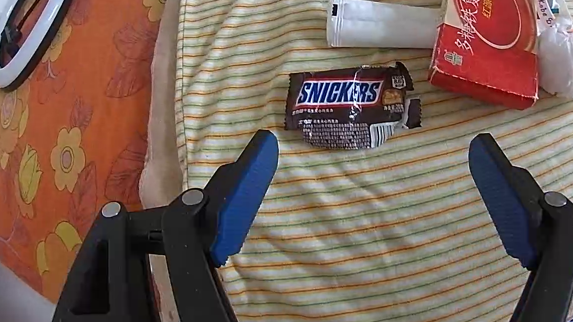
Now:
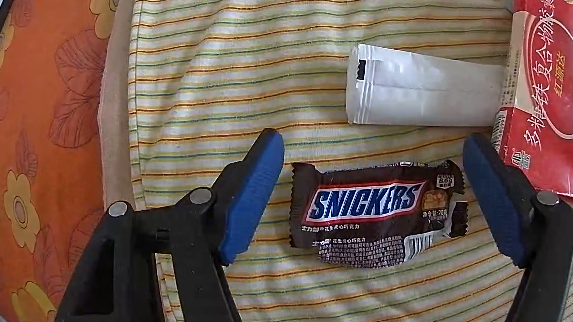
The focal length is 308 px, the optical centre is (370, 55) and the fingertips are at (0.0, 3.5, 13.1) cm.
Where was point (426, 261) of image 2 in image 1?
[390, 150]
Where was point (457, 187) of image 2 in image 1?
[409, 87]
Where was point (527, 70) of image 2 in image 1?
[455, 1]
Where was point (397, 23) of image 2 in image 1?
out of view
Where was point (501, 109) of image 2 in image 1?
[437, 28]
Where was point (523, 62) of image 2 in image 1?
out of view
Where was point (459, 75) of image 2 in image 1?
[408, 12]
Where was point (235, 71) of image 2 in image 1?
[253, 25]
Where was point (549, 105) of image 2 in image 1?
[479, 24]
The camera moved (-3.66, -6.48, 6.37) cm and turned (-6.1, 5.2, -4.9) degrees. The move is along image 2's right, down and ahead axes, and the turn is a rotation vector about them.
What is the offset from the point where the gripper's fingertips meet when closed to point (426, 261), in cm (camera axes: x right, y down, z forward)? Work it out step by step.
Match in image 1: (390, 150)
Lens distortion: too large to triangulate
Estimated depth ≈ 12.7 cm
Right of the camera ≈ 2.8 cm
Down from the camera ≈ 10.3 cm
Offset = (right, down, depth) − fingertips = (2.8, 10.3, 12.7) − (0.0, 3.5, 13.1) = (2.8, 6.8, -0.4) cm
Would the fingertips close on that exact spot? no
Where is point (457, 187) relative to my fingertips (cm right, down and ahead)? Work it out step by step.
Match in image 1: (409, 87)
Lens distortion: too large to triangulate
Estimated depth ≈ 14.0 cm
Right of the camera ≈ 4.4 cm
Down from the camera ≈ 6.6 cm
Offset = (right, down, depth) − fingertips = (4.4, 6.6, 14.0) − (0.0, 3.5, 13.1) = (4.4, 3.1, 0.9) cm
Would the fingertips close on that exact spot? no
